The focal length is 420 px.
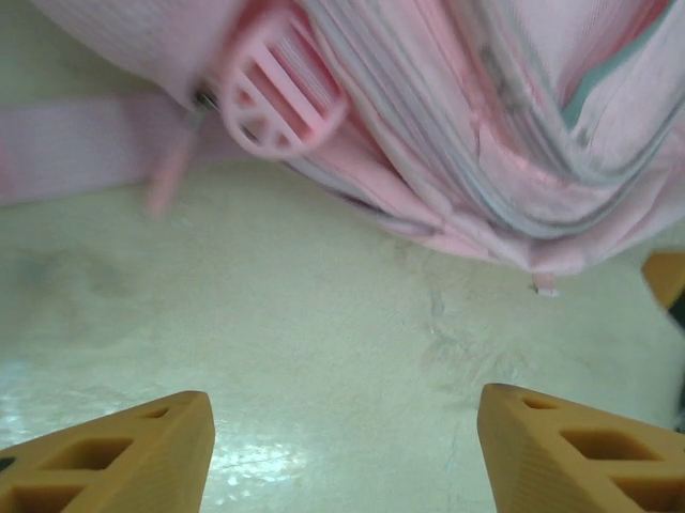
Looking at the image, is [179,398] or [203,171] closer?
[179,398]

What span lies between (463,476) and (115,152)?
0.226 m

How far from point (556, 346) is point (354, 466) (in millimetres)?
158

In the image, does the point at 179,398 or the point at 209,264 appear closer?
the point at 179,398

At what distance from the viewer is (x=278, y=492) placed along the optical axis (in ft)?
0.548

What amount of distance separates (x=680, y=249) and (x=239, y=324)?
203 mm

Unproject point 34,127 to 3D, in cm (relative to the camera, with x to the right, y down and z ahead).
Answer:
(-8.6, -3.7, 11.8)

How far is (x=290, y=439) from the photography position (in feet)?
0.553

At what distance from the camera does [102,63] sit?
0.126m

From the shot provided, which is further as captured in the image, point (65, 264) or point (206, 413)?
point (65, 264)

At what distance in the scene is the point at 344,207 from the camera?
17.5cm

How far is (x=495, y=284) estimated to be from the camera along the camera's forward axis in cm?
23.1

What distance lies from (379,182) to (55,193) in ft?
0.325

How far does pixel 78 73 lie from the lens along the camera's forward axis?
4.82 inches

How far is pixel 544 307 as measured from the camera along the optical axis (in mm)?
257

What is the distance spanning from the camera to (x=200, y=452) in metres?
0.089

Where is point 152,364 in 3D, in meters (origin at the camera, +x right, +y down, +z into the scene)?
(-0.062, 0.036, 0.139)
